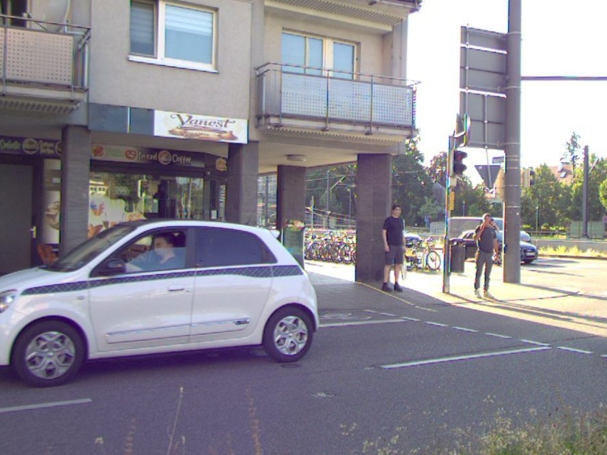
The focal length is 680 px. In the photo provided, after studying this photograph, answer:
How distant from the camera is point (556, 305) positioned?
1248cm

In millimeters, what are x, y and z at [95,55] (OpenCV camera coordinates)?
(-3970, -3176, 13167)

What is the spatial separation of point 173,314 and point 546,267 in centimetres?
1929

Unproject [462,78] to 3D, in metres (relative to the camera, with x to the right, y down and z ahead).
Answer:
(4.44, -3.99, 18.48)

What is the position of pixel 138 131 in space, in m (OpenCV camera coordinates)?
(-3.55, -2.00, 14.87)

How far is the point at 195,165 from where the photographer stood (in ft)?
57.1

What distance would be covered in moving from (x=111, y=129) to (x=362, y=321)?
292 inches

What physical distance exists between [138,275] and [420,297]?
27.3ft

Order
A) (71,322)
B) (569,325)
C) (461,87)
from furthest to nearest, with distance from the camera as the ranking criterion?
(461,87)
(569,325)
(71,322)

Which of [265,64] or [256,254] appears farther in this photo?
[265,64]

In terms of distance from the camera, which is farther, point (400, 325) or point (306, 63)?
point (306, 63)

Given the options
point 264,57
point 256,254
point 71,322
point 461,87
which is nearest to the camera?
point 71,322

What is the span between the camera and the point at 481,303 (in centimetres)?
1283

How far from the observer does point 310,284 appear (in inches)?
305

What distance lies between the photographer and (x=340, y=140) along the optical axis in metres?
15.8

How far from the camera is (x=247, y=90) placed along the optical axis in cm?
1467

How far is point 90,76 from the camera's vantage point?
1316 cm

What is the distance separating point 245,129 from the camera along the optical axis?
14.7 metres

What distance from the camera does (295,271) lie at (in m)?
7.64

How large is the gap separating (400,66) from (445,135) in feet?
7.87

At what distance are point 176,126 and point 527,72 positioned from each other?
10.5 metres

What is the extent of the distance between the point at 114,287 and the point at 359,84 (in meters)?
9.55

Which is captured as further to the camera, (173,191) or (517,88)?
(173,191)
